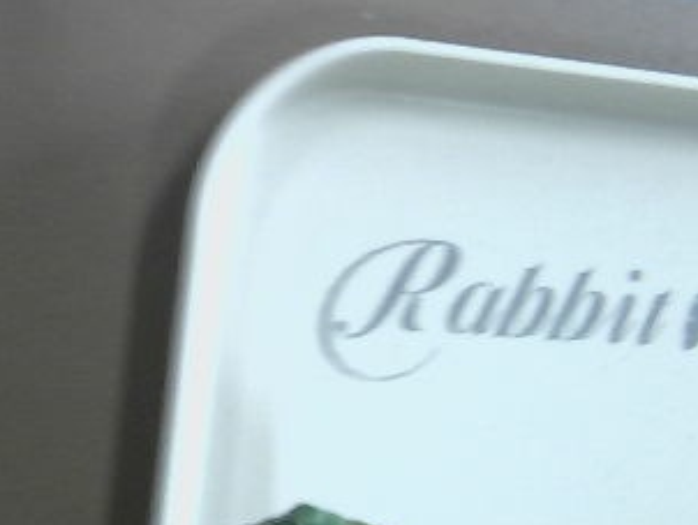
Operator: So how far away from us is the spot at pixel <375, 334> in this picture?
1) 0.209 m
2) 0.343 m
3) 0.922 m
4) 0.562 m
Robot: 1
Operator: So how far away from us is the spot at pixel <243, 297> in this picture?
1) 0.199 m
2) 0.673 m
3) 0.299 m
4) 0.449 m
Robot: 1
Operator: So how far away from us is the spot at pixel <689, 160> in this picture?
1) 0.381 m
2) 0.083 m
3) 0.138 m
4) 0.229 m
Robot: 4
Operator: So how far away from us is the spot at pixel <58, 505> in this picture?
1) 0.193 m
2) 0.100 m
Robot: 1
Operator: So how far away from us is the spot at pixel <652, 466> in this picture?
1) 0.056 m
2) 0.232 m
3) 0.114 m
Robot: 2
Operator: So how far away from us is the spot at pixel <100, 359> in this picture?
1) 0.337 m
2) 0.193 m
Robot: 2
